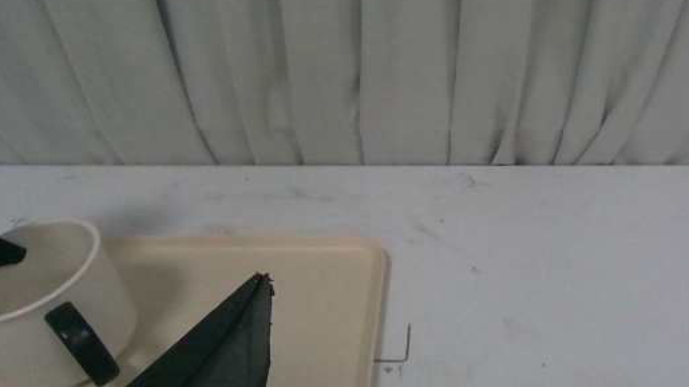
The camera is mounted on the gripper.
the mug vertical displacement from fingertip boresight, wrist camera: Down 17 cm.
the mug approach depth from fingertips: 16 cm.
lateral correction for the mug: Left 23 cm.
